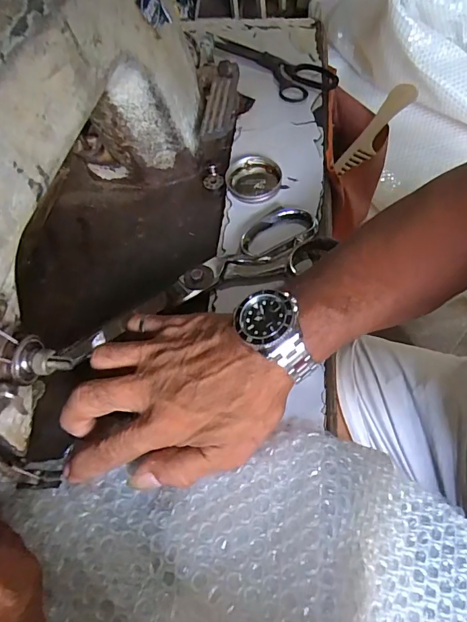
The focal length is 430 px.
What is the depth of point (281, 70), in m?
0.554
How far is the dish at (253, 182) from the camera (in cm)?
43.7
